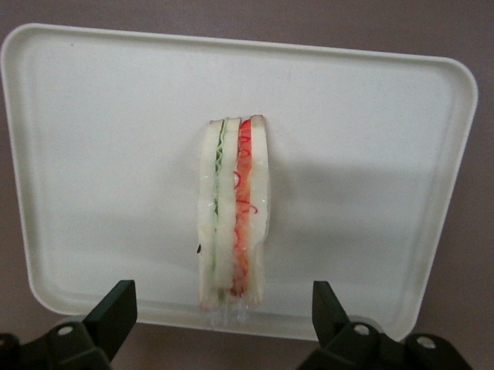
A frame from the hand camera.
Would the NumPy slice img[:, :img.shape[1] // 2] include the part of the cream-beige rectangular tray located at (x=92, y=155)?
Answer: yes
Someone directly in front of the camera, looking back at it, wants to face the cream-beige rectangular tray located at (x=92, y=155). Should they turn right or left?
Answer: right
